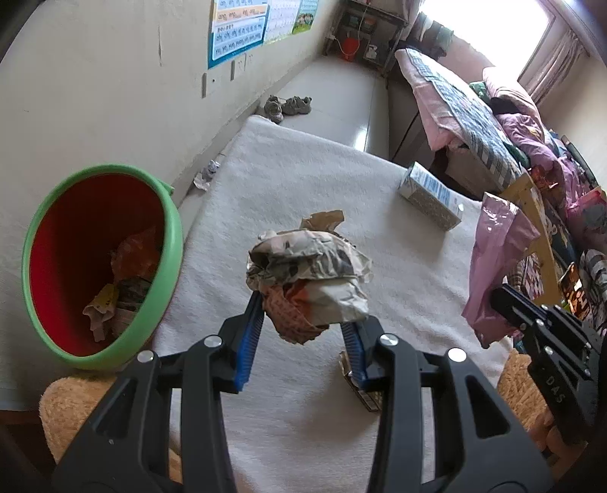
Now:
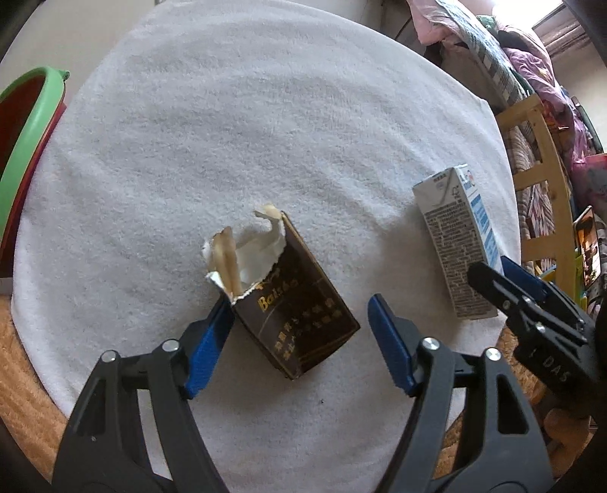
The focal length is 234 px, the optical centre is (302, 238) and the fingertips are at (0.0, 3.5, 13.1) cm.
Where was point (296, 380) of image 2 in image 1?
[376, 413]
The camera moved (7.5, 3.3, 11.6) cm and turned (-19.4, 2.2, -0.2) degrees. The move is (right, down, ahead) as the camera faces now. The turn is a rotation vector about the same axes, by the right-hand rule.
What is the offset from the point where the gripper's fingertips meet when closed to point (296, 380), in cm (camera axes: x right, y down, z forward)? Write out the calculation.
In image 1: (376, 413)
Lens distortion: too large to triangulate
Estimated depth ≈ 12.1 cm
Right of the camera ≈ -0.4 cm
Down from the camera ≈ 8.5 cm
Offset = (right, down, depth) - fingertips = (-0.4, 8.5, 12.1) - (0.0, 3.5, 13.1) = (-0.4, 5.0, -1.0) cm
Between the fingers? no
